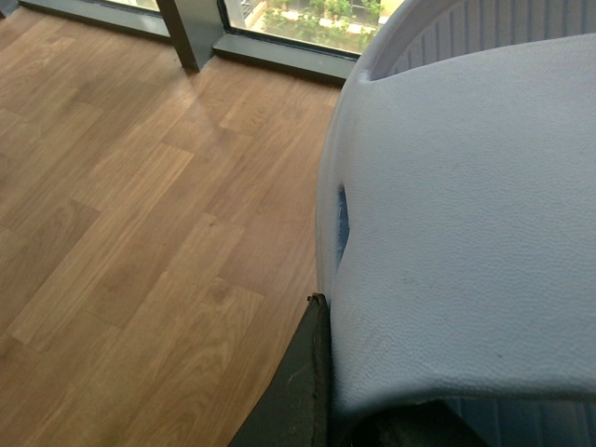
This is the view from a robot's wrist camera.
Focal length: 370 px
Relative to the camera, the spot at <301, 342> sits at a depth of 7.2 centimetres.
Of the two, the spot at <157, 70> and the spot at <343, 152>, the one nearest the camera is the spot at <343, 152>.
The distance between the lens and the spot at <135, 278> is 72.1 centimetres.
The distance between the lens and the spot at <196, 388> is 61.4 centimetres.
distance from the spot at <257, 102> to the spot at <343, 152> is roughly 94.1 centimetres
